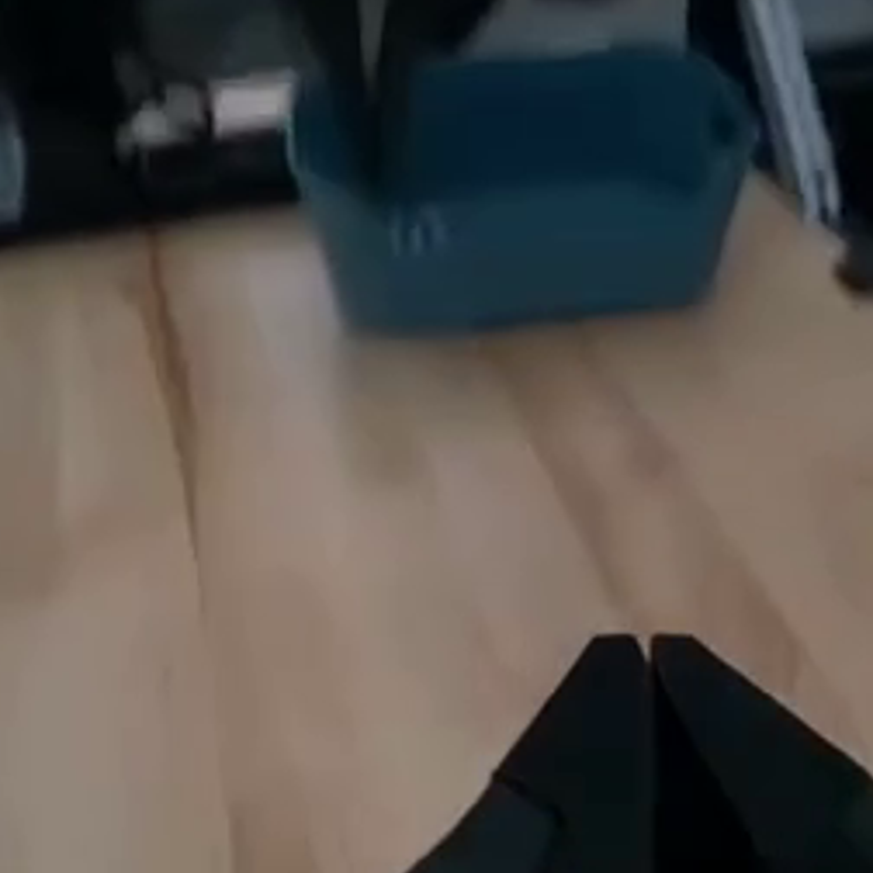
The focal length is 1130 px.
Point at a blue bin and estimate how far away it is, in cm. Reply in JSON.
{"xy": [583, 185], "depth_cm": 60.2}
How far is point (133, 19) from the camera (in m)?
0.55
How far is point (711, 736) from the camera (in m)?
0.08
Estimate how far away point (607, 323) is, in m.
0.52
